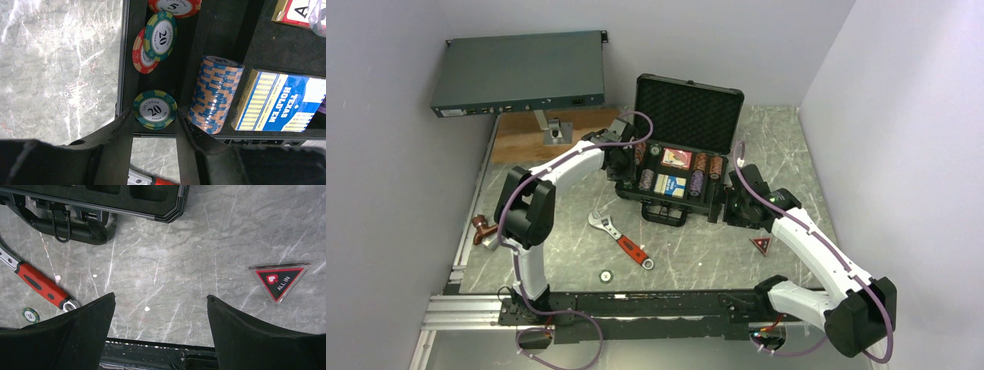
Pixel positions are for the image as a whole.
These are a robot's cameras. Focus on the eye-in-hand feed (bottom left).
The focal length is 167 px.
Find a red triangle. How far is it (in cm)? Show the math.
Pixel: (279, 279)
Endpoints: (279, 264), (281, 301)
Size in the image = √((281 - 279)² + (301 - 264)²) = 37 px
Real size ≈ 5.2 cm
Depth = focal length × real size / size in the image = 167 × 5.2 / 37 = 23.5 cm
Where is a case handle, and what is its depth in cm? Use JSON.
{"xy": [73, 229], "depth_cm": 23.7}
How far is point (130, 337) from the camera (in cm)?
32.3
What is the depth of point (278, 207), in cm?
19.6
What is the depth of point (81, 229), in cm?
23.5
